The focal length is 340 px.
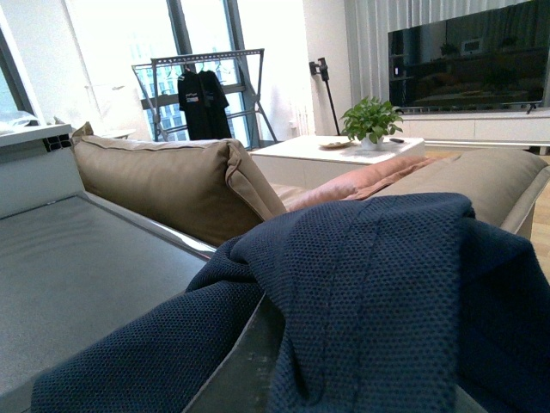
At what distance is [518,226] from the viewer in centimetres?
70.1

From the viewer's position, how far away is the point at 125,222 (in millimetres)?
423

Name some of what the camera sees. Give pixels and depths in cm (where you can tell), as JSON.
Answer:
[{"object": "white low table", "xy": [344, 152]}, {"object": "drying rack", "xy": [202, 57]}, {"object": "clothes", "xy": [387, 284], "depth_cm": 6.0}, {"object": "tan sofa", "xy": [164, 180], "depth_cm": 67.9}]

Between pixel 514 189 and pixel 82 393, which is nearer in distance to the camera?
pixel 82 393

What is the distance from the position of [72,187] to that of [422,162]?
1.000m

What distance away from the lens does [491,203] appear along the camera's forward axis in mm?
709

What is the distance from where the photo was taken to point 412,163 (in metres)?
1.110

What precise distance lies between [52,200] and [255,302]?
0.617 meters

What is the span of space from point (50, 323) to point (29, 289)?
0.077 meters

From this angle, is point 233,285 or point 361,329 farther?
point 233,285

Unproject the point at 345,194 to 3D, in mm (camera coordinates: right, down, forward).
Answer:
(205, -50, 987)

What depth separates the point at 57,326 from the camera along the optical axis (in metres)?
0.236

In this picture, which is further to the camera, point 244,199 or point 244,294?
point 244,199

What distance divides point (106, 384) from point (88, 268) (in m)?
0.270

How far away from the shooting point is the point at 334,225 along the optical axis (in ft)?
0.232

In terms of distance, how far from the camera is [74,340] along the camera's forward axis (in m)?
0.218

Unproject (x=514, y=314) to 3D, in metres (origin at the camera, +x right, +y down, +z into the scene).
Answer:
(0.065, 0.028, 0.092)

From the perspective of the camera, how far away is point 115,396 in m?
0.082
